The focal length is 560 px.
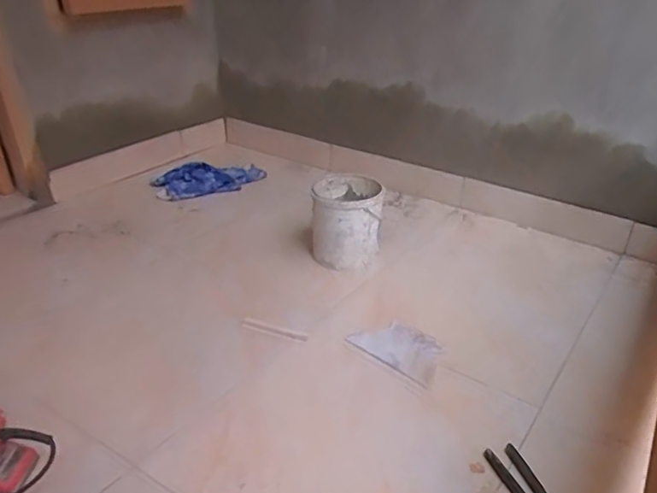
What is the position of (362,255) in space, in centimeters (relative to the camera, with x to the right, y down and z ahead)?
(8.4, 2.4, 136.1)

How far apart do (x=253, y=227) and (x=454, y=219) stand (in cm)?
58.6

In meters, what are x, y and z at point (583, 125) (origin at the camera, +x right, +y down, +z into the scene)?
(0.660, -0.314, 1.423)

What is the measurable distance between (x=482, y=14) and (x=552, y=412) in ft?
3.376

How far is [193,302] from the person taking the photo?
4.954 ft

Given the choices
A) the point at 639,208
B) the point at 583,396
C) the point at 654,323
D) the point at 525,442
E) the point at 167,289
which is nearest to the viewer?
the point at 525,442

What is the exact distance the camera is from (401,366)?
1.076m

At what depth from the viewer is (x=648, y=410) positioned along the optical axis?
3.275ft

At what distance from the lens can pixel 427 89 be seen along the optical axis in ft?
5.436

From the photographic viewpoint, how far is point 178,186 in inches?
71.86

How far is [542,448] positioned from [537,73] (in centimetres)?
96.1

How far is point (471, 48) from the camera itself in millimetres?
1523

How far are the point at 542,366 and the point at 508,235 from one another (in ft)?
1.739

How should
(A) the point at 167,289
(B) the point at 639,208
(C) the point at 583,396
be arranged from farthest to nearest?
(A) the point at 167,289 > (B) the point at 639,208 > (C) the point at 583,396

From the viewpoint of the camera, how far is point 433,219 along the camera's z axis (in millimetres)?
1637

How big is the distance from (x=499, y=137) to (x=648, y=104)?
0.382 meters

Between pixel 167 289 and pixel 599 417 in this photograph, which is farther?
pixel 167 289

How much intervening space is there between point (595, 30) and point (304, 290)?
925 millimetres

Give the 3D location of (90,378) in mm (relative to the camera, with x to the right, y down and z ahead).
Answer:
(-723, 407, 1767)

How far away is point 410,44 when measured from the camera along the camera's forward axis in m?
1.639

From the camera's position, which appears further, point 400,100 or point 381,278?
point 400,100

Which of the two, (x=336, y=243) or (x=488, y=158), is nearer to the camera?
(x=336, y=243)

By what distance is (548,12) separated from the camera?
4.481ft
